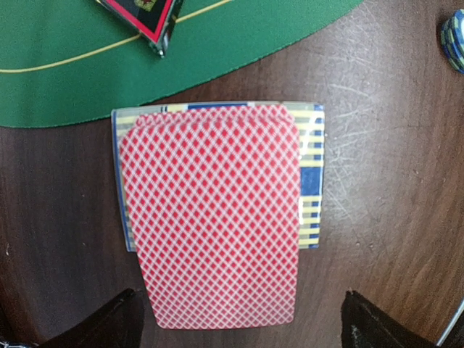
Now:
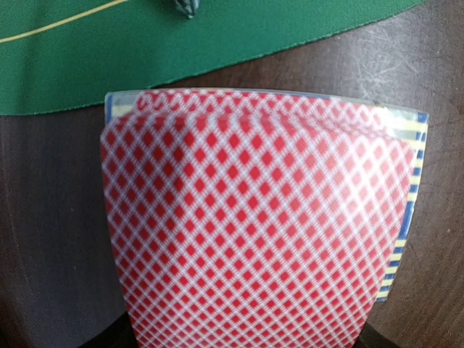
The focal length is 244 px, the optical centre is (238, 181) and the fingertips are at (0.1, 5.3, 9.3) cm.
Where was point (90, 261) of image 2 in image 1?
[96, 235]
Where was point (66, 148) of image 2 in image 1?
[78, 150]
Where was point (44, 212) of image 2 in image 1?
[60, 199]
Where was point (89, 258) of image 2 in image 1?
[96, 233]
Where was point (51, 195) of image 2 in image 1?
[66, 185]
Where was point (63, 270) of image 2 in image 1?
[74, 247]
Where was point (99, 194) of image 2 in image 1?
[105, 182]
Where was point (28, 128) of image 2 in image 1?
[36, 137]
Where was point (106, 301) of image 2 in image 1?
[108, 271]
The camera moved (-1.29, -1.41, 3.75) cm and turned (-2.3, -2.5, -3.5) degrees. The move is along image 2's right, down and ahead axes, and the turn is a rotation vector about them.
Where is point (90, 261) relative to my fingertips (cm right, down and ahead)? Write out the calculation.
Same point in image 1: (96, 235)
Lens distortion: too large to triangulate
Depth: about 9.2 cm
Right of the camera: about -6.7 cm
Down from the camera: about 3.6 cm
Offset = (right, down, depth) - fingertips = (-6.7, 3.6, 9.2) - (0.1, 5.3, 9.3) = (-6.8, -1.7, -0.1) cm
Between the fingers? no
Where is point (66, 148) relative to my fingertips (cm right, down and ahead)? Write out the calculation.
Same point in image 1: (78, 150)
Lens distortion: significant, but it mostly cancels in the depth
With the camera's turn undone = (78, 150) rotated by (2.3, 2.5, 3.5) degrees = (94, 132)
Disparity in x = 94 - 66 = 28 px
Pixels from centre = 94 - 238 = -144 px
Depth = (focal length * move right - pixels from centre * move ahead) / disparity = (244 * (-1.29) - (-144) * 3.75) / 28 = (-314.76 - (-540)) / 28 = 225.24 / 28 = 8.0 cm
Right of the camera: about -6.9 cm
Down from the camera: about -1.3 cm
Offset = (right, down, depth) - fingertips = (-6.9, -1.3, 8.0) - (0.1, 5.3, 9.3) = (-7.0, -6.6, -1.3) cm
Between the fingers? no
